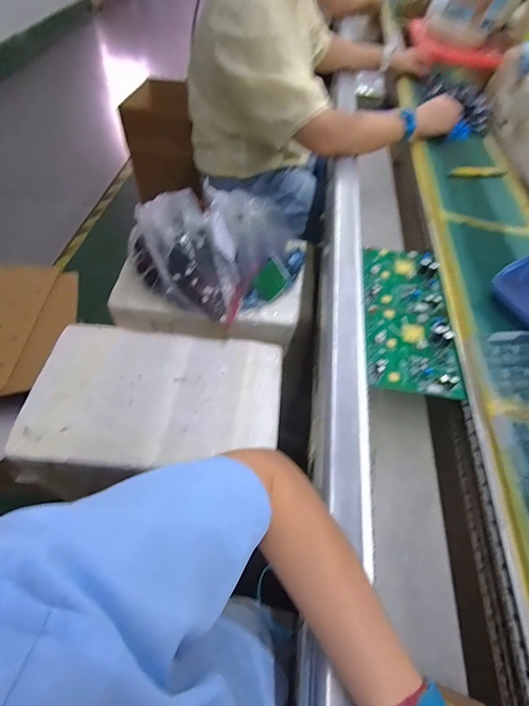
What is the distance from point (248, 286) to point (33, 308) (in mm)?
595

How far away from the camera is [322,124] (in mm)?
739

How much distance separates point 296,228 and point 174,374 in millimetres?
577

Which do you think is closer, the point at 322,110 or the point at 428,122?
the point at 322,110

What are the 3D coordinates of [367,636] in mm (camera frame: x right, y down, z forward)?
(69, 191, 245)

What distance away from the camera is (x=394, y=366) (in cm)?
46.6

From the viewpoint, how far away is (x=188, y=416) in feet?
2.163

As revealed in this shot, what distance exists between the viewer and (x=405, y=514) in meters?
0.458

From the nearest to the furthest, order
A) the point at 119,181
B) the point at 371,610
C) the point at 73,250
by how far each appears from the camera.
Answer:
the point at 371,610 < the point at 73,250 < the point at 119,181

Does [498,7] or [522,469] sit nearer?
[522,469]

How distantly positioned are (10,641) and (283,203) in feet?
3.399

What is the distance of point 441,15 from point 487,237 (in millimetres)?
1180

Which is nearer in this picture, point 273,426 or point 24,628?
point 24,628

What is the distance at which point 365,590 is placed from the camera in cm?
26.0

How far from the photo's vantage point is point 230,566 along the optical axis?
0.731 ft

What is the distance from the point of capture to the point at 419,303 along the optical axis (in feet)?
1.749

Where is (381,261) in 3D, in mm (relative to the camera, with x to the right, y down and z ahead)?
(188, -146, 585)

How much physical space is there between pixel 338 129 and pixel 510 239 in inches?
15.75

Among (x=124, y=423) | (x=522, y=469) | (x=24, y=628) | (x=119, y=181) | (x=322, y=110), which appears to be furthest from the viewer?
(x=119, y=181)

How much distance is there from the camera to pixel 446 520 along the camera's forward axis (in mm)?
453

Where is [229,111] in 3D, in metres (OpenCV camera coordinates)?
(-0.082, -0.570, 0.859)

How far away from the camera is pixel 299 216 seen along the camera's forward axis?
40.69 inches

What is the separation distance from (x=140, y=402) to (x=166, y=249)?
304 millimetres
